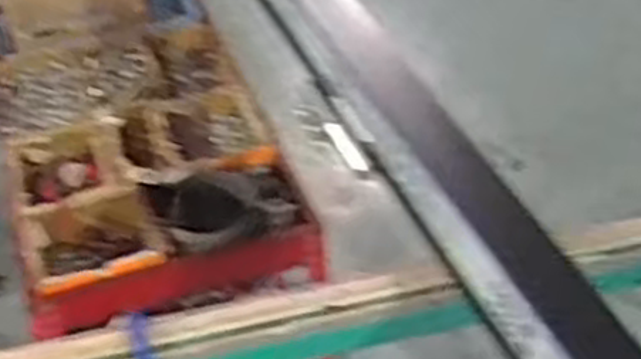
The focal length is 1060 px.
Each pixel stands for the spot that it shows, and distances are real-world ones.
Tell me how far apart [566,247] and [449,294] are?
115 mm

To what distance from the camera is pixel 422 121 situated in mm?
1104

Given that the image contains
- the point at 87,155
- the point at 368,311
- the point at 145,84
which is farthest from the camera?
the point at 145,84

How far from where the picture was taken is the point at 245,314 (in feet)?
2.89

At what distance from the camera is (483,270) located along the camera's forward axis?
2.768 feet

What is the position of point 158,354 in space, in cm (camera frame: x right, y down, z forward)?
(-13.2, 14.2, 86.0)

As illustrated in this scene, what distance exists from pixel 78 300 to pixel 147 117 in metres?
0.33

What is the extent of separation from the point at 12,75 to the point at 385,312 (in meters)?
0.86

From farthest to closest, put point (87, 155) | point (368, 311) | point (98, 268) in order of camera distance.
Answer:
point (87, 155) → point (98, 268) → point (368, 311)

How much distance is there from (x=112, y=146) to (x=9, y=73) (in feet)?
0.86

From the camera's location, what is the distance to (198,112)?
1465mm

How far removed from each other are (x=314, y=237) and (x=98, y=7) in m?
0.67

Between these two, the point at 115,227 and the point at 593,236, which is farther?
the point at 115,227

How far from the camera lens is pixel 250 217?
125.2 centimetres

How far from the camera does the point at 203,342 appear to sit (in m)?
0.87

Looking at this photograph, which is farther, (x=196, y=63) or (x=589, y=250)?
(x=196, y=63)

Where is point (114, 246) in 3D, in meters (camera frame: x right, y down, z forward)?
(-0.244, 0.079, 1.249)

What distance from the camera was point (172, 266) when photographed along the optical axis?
1198 mm

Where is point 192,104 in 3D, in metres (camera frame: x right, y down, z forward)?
(-0.178, -0.105, 1.465)

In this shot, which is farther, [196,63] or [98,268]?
[196,63]

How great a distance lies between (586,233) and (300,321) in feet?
0.88

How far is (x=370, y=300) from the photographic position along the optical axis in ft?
2.96

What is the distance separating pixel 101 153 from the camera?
4.519 feet
